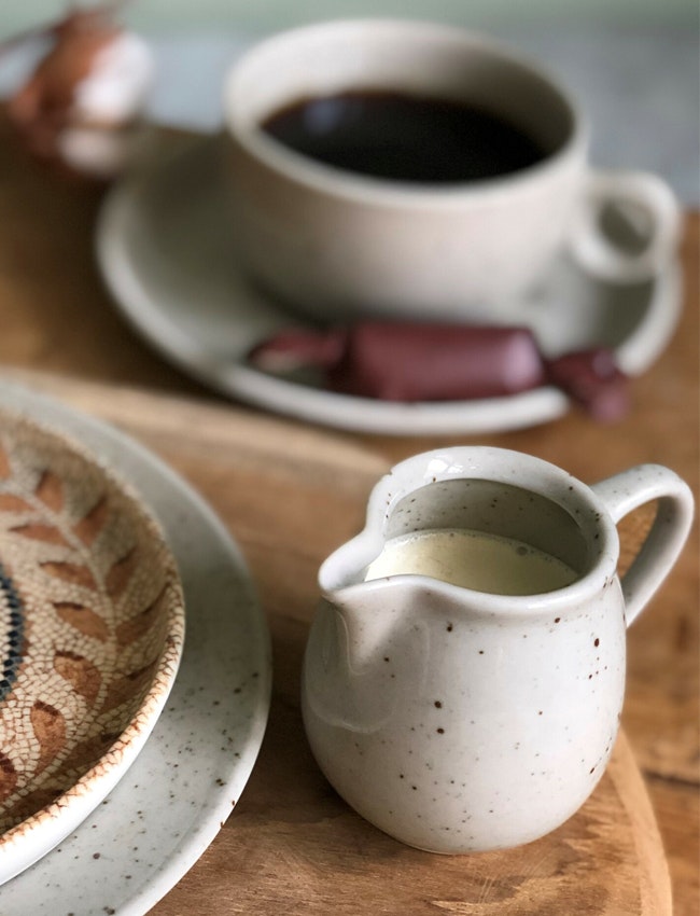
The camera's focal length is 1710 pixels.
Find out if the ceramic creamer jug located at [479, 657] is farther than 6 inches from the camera Yep.
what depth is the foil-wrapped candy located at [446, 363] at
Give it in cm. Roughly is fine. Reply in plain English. From where the picture was taken, the foil-wrapped candy located at [446, 363] is about 42 centimetres away.
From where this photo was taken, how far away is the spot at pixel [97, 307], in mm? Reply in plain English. From the lens, the spot at pixel [97, 307] is about 464 millimetres away.
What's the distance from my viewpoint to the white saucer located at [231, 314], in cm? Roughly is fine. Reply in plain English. The distance between the lens and the white saucer located at [231, 314] is 46 centimetres.
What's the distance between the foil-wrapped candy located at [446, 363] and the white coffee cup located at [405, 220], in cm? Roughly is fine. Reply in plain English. As the crow flies, the foil-wrapped candy located at [446, 363] to the white coffee cup located at [405, 220] is 4 centimetres.
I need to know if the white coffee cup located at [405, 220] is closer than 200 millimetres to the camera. Nope.
